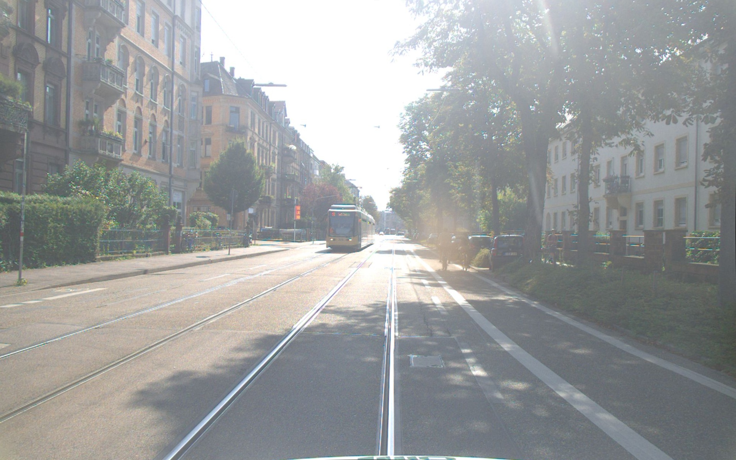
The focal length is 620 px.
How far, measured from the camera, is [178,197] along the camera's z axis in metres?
49.2

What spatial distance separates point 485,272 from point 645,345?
17.4 meters

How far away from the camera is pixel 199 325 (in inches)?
389

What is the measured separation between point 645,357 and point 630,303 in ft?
8.87

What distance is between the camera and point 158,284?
1707 cm

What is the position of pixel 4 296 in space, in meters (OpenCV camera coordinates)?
(-8.09, 1.47, 13.56)

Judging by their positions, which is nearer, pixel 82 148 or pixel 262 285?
pixel 262 285

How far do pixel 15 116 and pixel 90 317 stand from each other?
2026cm

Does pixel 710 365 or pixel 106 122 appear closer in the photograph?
pixel 710 365

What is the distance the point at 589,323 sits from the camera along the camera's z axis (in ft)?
37.2

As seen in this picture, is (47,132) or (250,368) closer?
(250,368)

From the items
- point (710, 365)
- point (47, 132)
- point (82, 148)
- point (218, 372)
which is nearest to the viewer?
point (218, 372)

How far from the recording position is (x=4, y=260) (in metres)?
17.8

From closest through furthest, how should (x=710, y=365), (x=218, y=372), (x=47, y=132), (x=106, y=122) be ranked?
(x=218, y=372)
(x=710, y=365)
(x=47, y=132)
(x=106, y=122)

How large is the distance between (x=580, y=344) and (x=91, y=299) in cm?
1000

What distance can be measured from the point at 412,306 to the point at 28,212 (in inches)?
506

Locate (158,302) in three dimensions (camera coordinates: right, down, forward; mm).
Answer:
(-4475, 1503, 12845)

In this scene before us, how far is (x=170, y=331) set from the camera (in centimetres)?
922

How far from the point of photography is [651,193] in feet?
118

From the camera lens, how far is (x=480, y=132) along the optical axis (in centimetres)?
2868

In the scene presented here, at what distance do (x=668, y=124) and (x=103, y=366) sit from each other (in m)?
9.52

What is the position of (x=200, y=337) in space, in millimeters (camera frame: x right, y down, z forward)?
(-2464, 1513, 8806)

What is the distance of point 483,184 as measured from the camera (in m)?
33.9
